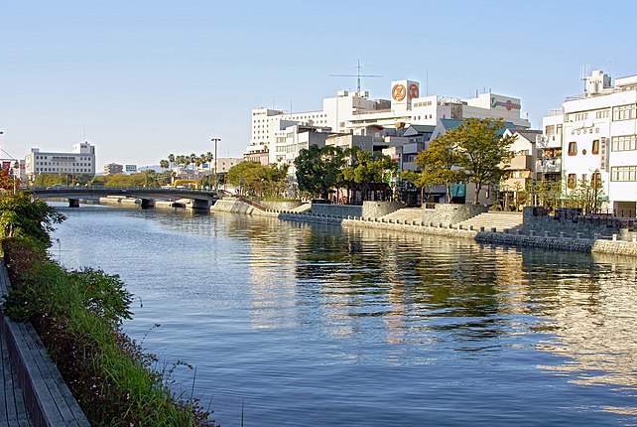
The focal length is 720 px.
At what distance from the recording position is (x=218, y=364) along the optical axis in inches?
715

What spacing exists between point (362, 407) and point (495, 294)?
60.2ft

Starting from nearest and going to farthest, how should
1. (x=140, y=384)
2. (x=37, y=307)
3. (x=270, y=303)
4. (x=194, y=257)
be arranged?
(x=140, y=384) < (x=37, y=307) < (x=270, y=303) < (x=194, y=257)

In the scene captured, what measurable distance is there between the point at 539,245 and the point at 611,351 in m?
38.1

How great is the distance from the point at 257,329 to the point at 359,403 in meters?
8.46

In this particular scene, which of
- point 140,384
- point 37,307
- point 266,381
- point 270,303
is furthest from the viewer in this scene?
point 270,303

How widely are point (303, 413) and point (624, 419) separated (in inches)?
257

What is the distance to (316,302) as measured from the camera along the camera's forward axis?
2898cm

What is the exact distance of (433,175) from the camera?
261 feet

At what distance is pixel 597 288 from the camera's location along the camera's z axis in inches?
1343

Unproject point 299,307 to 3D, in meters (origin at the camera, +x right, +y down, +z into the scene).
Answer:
(-0.75, 3.64, 27.80)

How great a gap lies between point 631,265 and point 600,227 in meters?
11.2

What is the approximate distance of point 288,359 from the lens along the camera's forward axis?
18970 millimetres

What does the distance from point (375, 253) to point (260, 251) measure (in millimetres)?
8522

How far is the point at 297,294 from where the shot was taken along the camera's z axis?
1234 inches

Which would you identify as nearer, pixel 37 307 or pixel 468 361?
pixel 37 307

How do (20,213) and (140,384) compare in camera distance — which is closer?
(140,384)

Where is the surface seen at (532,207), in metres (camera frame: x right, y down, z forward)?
(18.61, -0.56, 62.77)

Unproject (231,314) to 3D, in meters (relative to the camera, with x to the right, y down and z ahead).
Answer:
(-3.15, 3.65, 25.96)

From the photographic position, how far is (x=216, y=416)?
45.6ft

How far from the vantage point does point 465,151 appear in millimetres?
78558

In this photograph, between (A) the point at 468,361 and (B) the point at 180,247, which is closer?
(A) the point at 468,361

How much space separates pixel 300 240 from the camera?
212 feet
